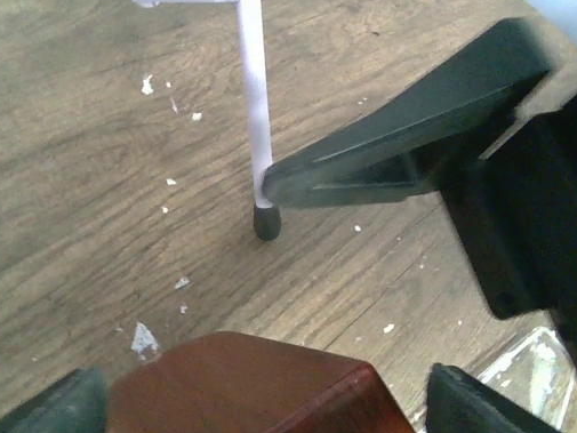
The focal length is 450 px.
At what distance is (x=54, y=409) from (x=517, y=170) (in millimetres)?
143

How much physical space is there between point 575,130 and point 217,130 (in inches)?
10.22

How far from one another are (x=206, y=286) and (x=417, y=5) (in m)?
0.406

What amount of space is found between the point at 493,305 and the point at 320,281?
169 mm

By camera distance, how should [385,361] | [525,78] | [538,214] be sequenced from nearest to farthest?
[525,78]
[538,214]
[385,361]

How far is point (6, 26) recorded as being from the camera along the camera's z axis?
33.1 centimetres

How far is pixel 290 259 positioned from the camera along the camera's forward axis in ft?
1.046

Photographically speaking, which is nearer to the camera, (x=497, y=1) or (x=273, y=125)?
(x=273, y=125)

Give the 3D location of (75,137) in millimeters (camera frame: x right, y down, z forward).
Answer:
(-150, -56, 309)

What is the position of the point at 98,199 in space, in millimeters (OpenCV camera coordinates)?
(-128, -12, 294)

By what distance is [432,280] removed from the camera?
35.0 cm

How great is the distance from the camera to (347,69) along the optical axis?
42.7cm

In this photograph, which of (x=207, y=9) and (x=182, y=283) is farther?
(x=207, y=9)

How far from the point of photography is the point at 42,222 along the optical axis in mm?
275

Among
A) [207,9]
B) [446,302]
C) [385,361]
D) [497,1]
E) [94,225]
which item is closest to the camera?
[94,225]

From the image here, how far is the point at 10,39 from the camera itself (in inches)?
12.91

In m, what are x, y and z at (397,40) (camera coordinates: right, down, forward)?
(0.111, -0.180, 0.469)

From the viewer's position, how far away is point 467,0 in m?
0.546

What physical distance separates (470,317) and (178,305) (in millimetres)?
219

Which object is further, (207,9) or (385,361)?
(207,9)

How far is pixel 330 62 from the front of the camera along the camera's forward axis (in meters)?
0.424

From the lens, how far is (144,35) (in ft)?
1.213

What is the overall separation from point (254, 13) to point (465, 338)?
0.875ft
